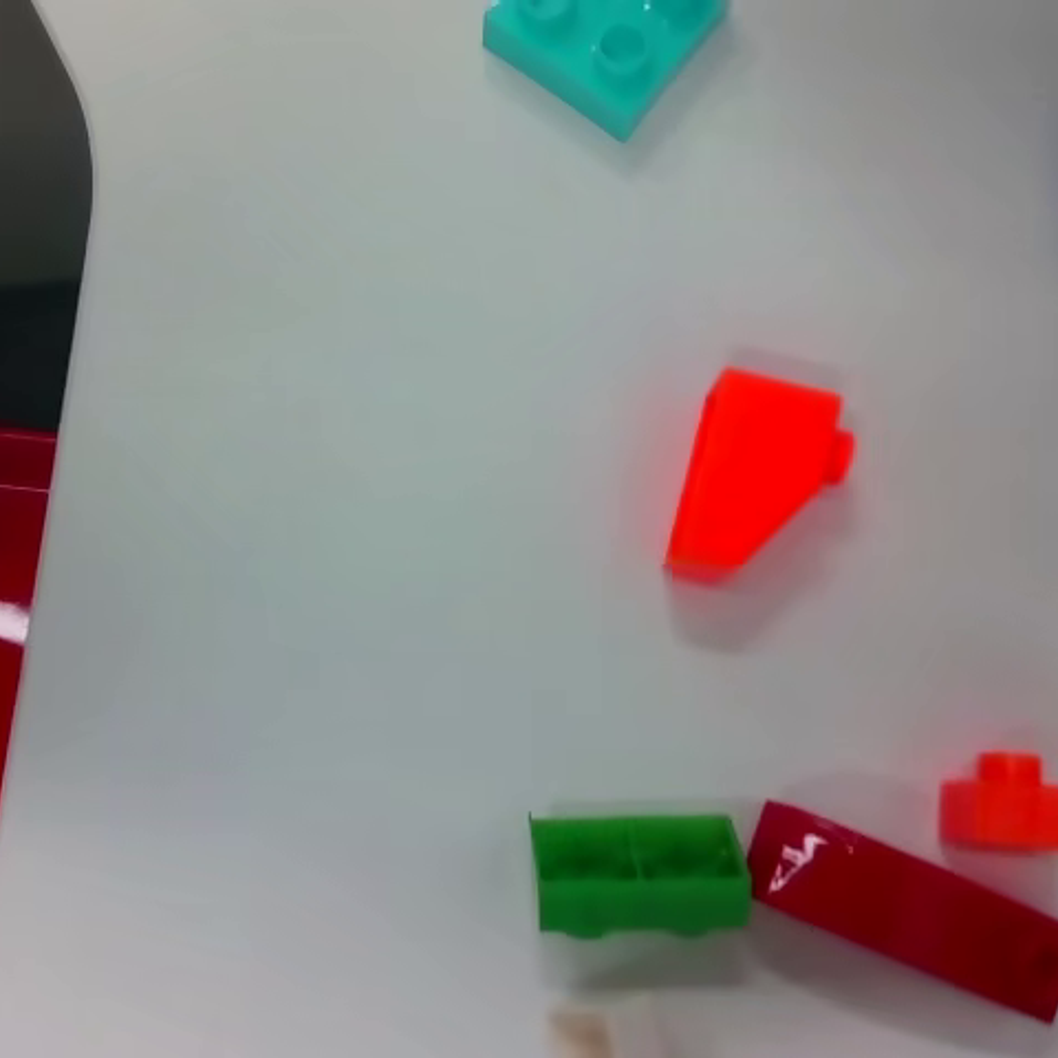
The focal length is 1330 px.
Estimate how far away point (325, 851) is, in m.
0.210
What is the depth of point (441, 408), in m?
0.224
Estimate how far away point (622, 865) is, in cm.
20.0
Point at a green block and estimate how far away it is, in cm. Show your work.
Position in the image: (642, 871)
Edges: (537, 878), (748, 876)
Size in pixels = sqrt((748 - 537)^2 + (878 - 876)^2) = 211 px
Physical size ≈ 3.1 cm
Depth = focal length * physical size / size in pixels = 1330 * 3.1 / 211 = 19.5 cm
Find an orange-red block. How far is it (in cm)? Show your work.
Position in the image: (750, 470)
Edges: (744, 564), (789, 382)
Size in pixels = sqrt((789 - 744)^2 + (564 - 382)^2) = 187 px
Physical size ≈ 3.0 cm
Depth = focal length * physical size / size in pixels = 1330 * 3.0 / 187 = 21.3 cm
